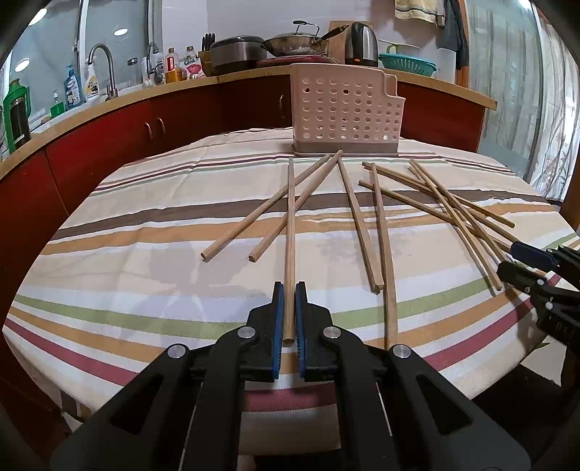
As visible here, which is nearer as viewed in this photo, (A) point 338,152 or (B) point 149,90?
(A) point 338,152

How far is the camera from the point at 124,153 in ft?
1.759

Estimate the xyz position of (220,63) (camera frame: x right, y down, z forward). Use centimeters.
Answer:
(-35.2, -85.8, 83.8)

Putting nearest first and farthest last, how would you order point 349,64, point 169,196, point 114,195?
point 169,196
point 114,195
point 349,64

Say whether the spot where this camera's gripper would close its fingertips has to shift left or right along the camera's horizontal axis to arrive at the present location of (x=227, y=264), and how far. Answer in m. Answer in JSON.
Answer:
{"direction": "left", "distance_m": 0.046}

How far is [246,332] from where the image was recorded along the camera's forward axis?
78 millimetres

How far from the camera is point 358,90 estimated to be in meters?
0.265

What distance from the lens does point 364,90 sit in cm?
26.3

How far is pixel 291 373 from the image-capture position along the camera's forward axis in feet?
0.322

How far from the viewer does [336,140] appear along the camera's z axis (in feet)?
1.026

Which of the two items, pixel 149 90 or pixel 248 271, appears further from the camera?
pixel 149 90

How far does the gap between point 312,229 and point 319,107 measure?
0.666 ft

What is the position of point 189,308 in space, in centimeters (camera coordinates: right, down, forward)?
(-6.6, 4.8, 12.9)

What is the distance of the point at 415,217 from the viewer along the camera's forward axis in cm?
20.0

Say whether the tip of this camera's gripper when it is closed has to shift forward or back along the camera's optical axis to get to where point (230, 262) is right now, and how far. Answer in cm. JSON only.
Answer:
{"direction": "forward", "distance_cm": 3.1}

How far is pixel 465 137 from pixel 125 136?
1.138 m

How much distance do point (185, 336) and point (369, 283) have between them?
12.3 centimetres

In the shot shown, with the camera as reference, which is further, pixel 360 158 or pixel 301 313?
pixel 360 158

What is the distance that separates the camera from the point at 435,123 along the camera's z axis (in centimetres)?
57.6

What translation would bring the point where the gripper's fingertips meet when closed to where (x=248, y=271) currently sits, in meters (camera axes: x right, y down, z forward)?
(-0.030, -0.008, 0.023)

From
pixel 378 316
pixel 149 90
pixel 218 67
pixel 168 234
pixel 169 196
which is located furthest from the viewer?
pixel 218 67

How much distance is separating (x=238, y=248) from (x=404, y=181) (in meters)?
0.221

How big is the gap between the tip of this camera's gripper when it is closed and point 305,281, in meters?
0.019

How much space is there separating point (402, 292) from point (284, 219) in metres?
0.117

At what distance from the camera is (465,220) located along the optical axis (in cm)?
19.5

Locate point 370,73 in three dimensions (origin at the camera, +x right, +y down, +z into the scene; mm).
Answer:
(114, -230, 245)

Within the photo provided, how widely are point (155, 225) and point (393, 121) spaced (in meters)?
0.366
